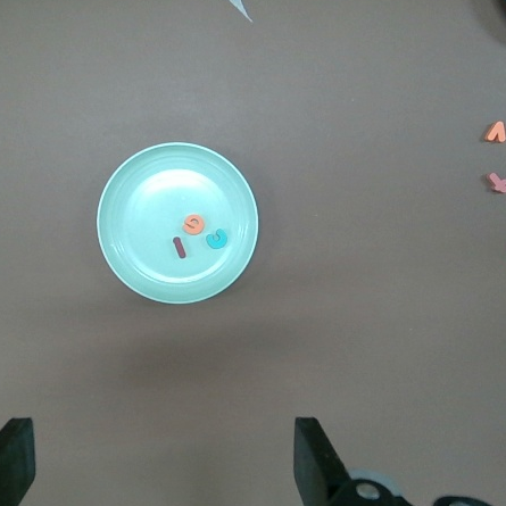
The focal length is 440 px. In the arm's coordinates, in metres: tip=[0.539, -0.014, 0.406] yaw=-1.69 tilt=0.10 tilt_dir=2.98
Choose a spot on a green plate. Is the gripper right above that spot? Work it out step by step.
Green plate: at (173, 262)
Spot straight below the gripper: (186, 250)
Error right in the image ≈ -0.016 m
Error up in the image ≈ -0.014 m
Image right, in the arm's axes = (cos(yaw), sin(yaw)) = (cos(-1.69), sin(-1.69)) = (-0.119, -0.993)
Image up, in the arm's axes = (-sin(yaw), cos(yaw)) = (0.993, -0.119)
Move = error right · image right + error up · image up = -0.016 · (-0.119, -0.993) + (-0.014) · (0.993, -0.119) = (-0.012, 0.018) m
New position = tip + move = (0.539, -0.014) + (-0.012, 0.018) = (0.527, 0.004) m
Distance to move = √((-0.012)² + 0.018²) = 0.022 m
Lined up (within 0.02 m)? 0.022 ≥ 0.02, so no
